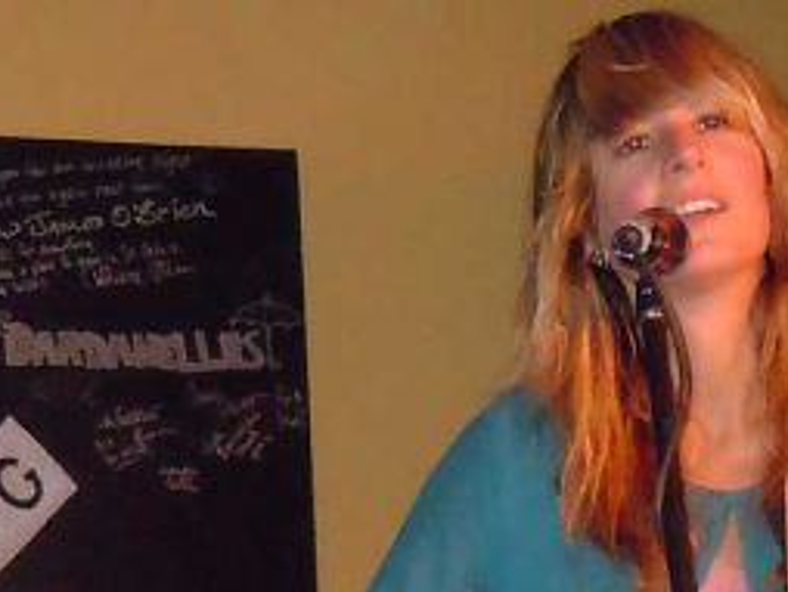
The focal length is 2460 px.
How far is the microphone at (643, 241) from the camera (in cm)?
218.9
